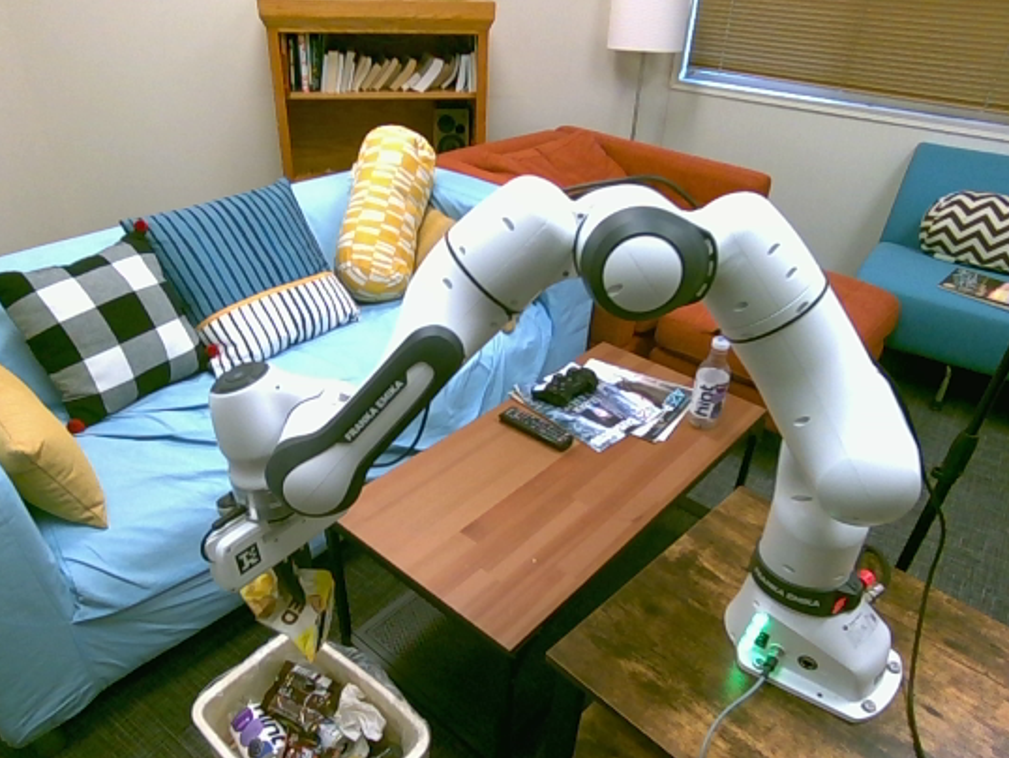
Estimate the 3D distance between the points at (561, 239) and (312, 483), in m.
0.347
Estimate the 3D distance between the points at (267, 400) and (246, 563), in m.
0.214
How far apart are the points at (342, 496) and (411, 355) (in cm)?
16.9
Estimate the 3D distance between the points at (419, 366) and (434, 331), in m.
0.038
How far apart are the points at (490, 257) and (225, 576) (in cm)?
49.0
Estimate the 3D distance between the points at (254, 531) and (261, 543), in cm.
2.5
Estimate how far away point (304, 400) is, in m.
0.838
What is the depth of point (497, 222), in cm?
71.4
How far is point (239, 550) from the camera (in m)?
0.885
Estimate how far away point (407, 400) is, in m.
0.741
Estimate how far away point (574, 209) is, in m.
0.724
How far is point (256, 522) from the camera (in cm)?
89.6
